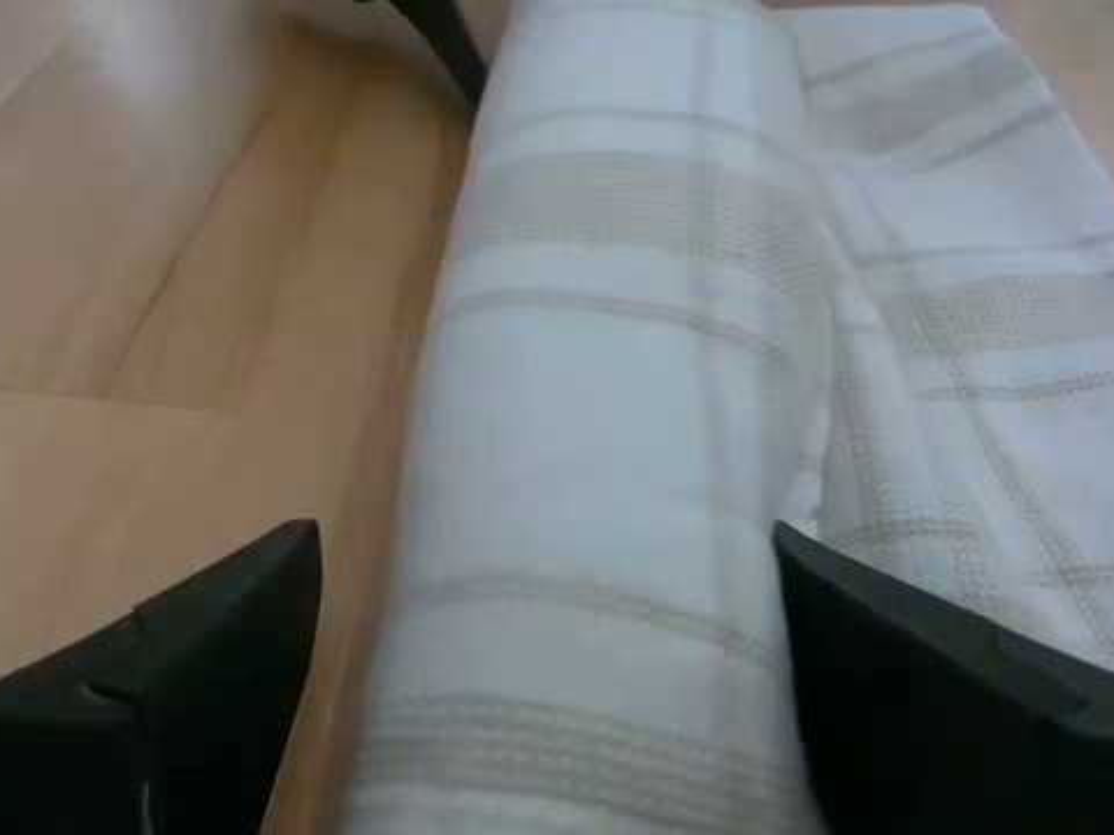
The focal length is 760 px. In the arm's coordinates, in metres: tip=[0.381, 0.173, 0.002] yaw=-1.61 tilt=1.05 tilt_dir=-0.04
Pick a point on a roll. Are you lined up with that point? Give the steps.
Roll: at (625, 418)
Going straight down, the gripper lands at: (542, 550)
Offset right in the picture: about 0.012 m
Offset up in the picture: about 0.012 m
Picture right, in the arm's axes = (cos(yaw), sin(yaw)) = (cos(-1.61), sin(-1.61)) = (-0.039, -0.999)
Picture up, in the arm's axes = (-sin(yaw), cos(yaw)) = (0.999, -0.039)
Move = offset right * picture right + offset up * picture up = 0.012 * (-0.039, -0.999) + 0.012 * (0.999, -0.039) = (0.012, -0.012) m
Target = tip + move = (0.381, 0.173) + (0.012, -0.012) = (0.393, 0.161) m
Length of the move = sqrt(0.012^2 + (-0.012)^2) = 0.017 m
Lined up (within 0.02 m)? 0.017 < 0.02, so yes
